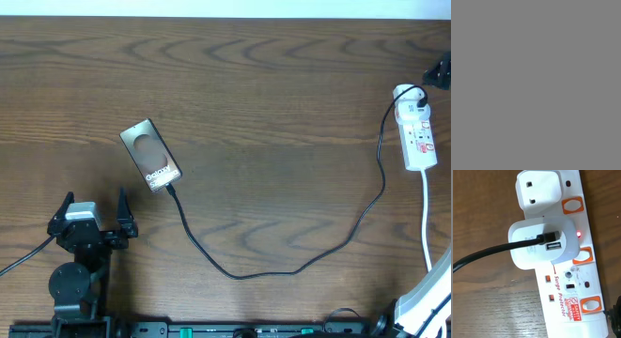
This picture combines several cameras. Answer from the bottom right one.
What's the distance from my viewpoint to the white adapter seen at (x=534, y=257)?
The distance between the lens and the white adapter seen at (x=534, y=257) is 22.0 cm.
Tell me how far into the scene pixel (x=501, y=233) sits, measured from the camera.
Pixel (x=501, y=233) is at a depth of 28.2 cm.
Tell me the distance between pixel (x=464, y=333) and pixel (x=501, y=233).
The distance of pixel (x=464, y=333) from pixel (x=501, y=233) is about 16.0 cm.
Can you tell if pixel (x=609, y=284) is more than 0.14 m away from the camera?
Yes.
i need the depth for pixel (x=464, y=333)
The camera is separated from pixel (x=464, y=333) by 31.7 cm.
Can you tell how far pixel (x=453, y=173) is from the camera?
Along the camera's viewing axis, pixel (x=453, y=173) is 28.1 cm out.
